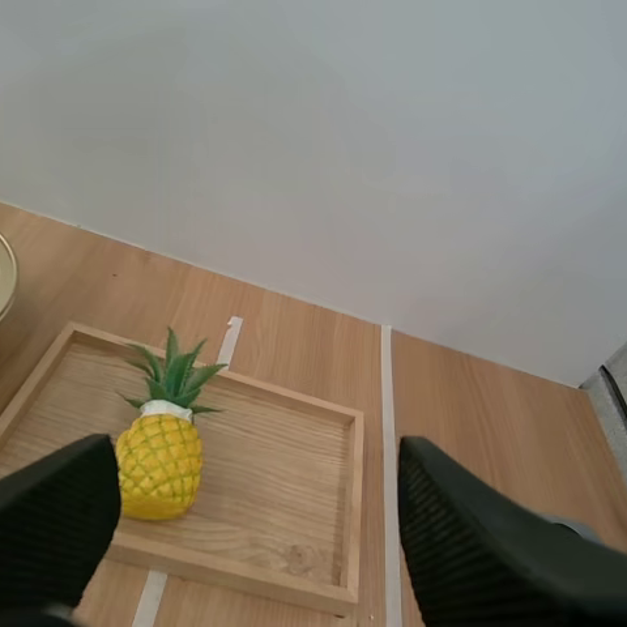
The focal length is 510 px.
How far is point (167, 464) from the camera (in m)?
0.308
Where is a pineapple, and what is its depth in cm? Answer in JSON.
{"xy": [160, 451], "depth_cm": 31.1}
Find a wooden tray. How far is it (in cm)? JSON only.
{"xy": [269, 529], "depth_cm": 35.8}
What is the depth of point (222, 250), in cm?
53.2
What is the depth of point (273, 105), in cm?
43.3
